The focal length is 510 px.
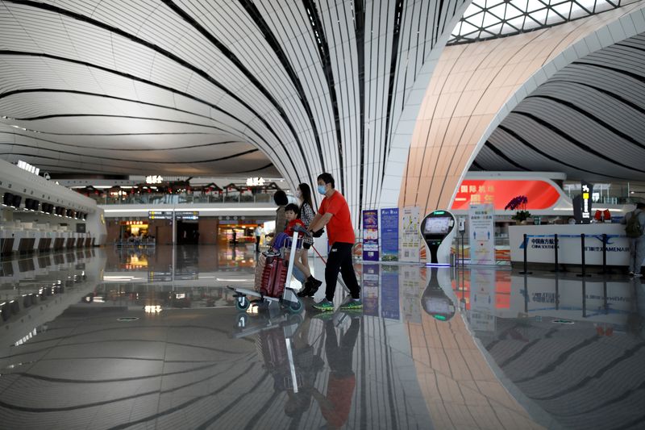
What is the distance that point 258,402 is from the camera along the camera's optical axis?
7.57 feet

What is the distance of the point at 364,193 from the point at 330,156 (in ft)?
6.77

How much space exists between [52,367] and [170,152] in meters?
36.4

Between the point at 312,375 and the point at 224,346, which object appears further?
the point at 224,346

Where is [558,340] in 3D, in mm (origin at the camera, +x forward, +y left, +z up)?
(3744, -1735, -919)

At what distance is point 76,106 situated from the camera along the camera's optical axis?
26406mm

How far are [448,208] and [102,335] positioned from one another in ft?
61.4

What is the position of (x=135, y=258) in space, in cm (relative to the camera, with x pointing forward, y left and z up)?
(1867, 685, -160)

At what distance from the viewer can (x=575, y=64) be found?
76.5 feet

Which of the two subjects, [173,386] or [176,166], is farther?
[176,166]

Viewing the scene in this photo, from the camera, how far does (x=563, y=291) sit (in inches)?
292

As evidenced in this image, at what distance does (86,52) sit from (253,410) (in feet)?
66.4

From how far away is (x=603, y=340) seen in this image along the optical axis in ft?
12.3

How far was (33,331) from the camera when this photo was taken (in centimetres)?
398

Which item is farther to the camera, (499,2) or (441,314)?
(499,2)

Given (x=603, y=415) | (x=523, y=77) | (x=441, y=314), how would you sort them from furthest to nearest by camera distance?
(x=523, y=77) > (x=441, y=314) > (x=603, y=415)

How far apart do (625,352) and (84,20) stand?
707 inches

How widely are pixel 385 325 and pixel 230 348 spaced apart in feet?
4.97

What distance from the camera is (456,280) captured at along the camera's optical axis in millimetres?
9695

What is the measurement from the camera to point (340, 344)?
362cm

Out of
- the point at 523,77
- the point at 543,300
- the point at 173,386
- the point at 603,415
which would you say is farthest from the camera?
the point at 523,77

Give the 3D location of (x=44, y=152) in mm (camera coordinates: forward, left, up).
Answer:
(39031, 21304, 4762)

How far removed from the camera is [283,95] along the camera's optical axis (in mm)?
19688
